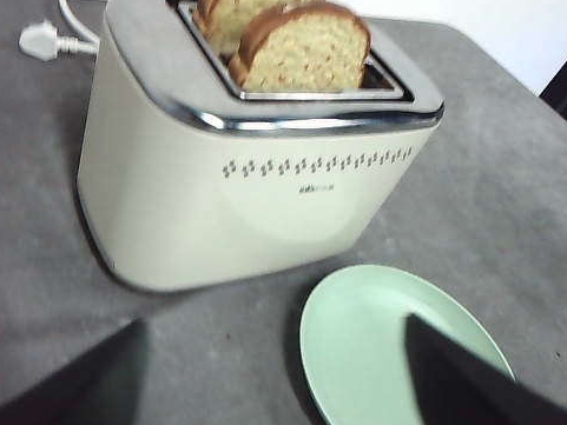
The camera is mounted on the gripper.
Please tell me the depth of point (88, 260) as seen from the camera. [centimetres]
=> Estimated at 42.3cm.
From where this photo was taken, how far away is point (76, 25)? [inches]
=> The camera is 23.9in from point (76, 25).
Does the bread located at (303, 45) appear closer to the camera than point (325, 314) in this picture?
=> Yes.
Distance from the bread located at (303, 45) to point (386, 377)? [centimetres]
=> Somewhere around 27.2cm.
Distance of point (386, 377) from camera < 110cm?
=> Yes.
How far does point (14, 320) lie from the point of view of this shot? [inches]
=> Looks like 14.5in.
